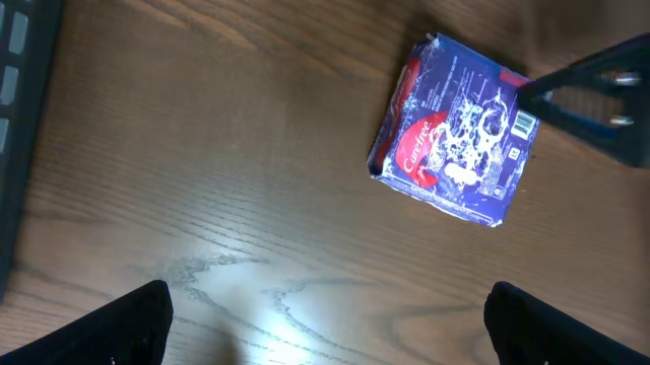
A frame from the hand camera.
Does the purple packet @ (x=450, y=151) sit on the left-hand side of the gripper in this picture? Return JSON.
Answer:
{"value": false}
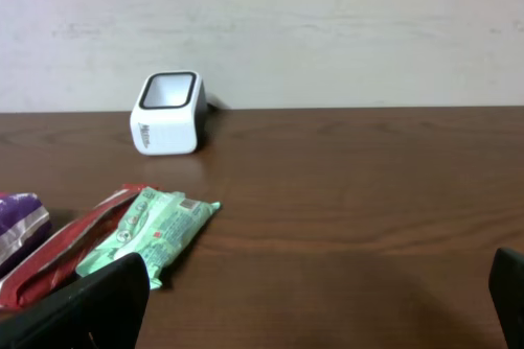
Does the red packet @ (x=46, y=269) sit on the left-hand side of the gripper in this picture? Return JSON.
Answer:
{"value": true}
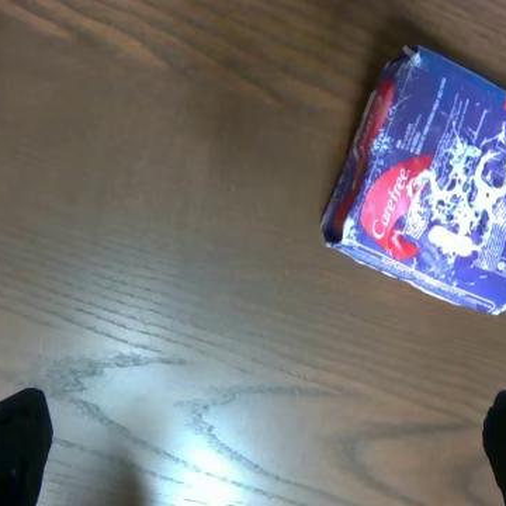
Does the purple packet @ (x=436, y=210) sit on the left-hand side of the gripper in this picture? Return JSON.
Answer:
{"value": false}
